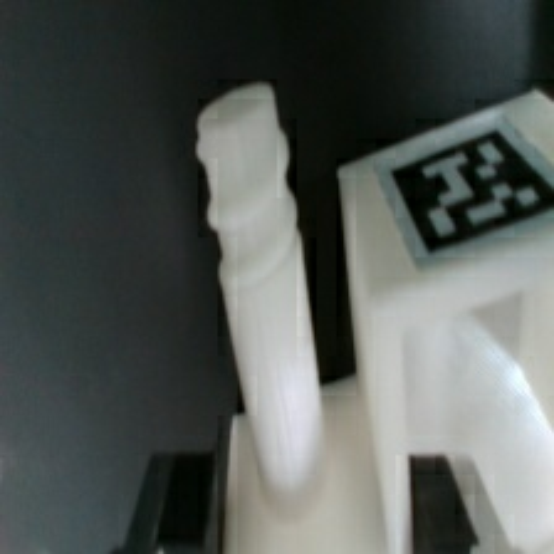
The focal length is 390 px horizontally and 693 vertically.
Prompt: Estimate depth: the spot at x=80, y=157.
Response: approximately 80 millimetres

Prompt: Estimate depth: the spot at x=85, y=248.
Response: approximately 86 millimetres

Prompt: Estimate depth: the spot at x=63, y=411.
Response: approximately 99 millimetres

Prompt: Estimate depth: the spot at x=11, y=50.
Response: approximately 74 millimetres

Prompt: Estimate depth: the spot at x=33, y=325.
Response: approximately 91 millimetres

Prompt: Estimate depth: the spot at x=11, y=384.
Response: approximately 97 millimetres

